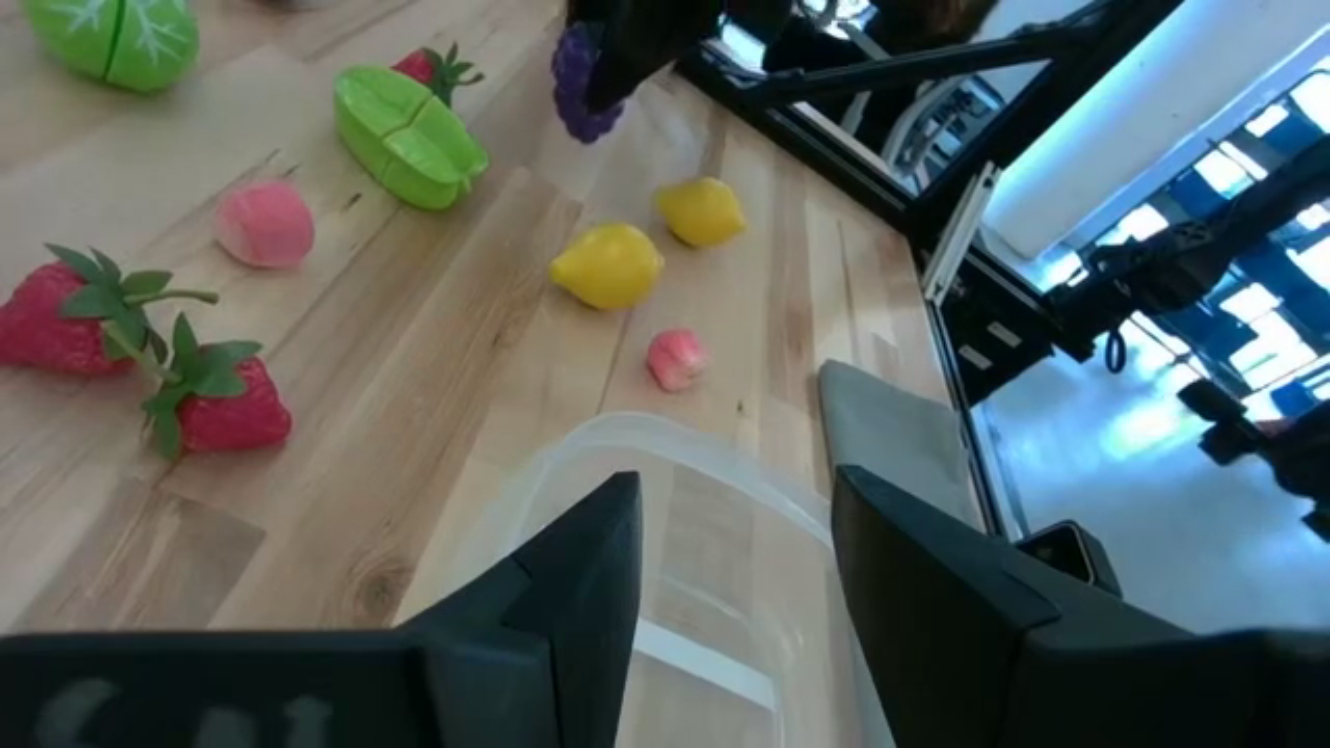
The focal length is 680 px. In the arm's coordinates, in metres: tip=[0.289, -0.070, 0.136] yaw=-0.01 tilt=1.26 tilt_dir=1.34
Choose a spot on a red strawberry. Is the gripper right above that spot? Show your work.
Red strawberry: at (75, 294)
Spot straight below the gripper: below the picture
Error right in the picture ~ -0.132 m
Error up in the picture ~ 0.081 m
Picture right, in the arm's axes = (cos(yaw), sin(yaw)) = (cos(-0.01), sin(-0.01)) = (1.000, -0.010)
Picture up, in the arm's axes = (-sin(yaw), cos(yaw)) = (0.010, 1.000)
Move = error right * picture right + error up * picture up = -0.132 * (1.000, -0.010) + 0.081 * (0.010, 1.000) = (-0.131, 0.082) m
New position = tip + move = (0.289, -0.070) + (-0.131, 0.082) = (0.158, 0.012) m
Length of the move = sqrt((-0.131)**2 + 0.082**2) = 0.155 m
Lined up (within 0.02 m)? 0.155 >= 0.02, so no
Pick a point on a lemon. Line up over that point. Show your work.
Lemon: at (607, 266)
Spot straight below the gripper: below the picture
Error right in the picture ~ 0.016 m
Error up in the picture ~ 0.209 m
Picture right, in the arm's axes = (cos(yaw), sin(yaw)) = (cos(-0.01), sin(-0.01)) = (1.000, -0.010)
Picture up, in the arm's axes = (-sin(yaw), cos(yaw)) = (0.010, 1.000)
Move = error right * picture right + error up * picture up = 0.016 * (1.000, -0.010) + 0.209 * (0.010, 1.000) = (0.018, 0.209) m
New position = tip + move = (0.289, -0.070) + (0.018, 0.209) = (0.307, 0.139) m
Length of the move = sqrt(0.018**2 + 0.209**2) = 0.210 m
Lined up already (within 0.02 m)? 0.210 >= 0.02, so no
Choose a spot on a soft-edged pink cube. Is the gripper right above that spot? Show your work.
Soft-edged pink cube: at (264, 219)
Spot straight below the gripper: below the picture
Error right in the picture ~ -0.112 m
Error up in the picture ~ 0.149 m
Picture right, in the arm's axes = (cos(yaw), sin(yaw)) = (cos(-0.01), sin(-0.01)) = (1.000, -0.010)
Picture up, in the arm's axes = (-sin(yaw), cos(yaw)) = (0.010, 1.000)
Move = error right * picture right + error up * picture up = -0.112 * (1.000, -0.010) + 0.149 * (0.010, 1.000) = (-0.111, 0.150) m
New position = tip + move = (0.289, -0.070) + (-0.111, 0.150) = (0.178, 0.080) m
Length of the move = sqrt((-0.111)**2 + 0.150**2) = 0.187 m
Lined up (within 0.02 m)? 0.187 >= 0.02, so no
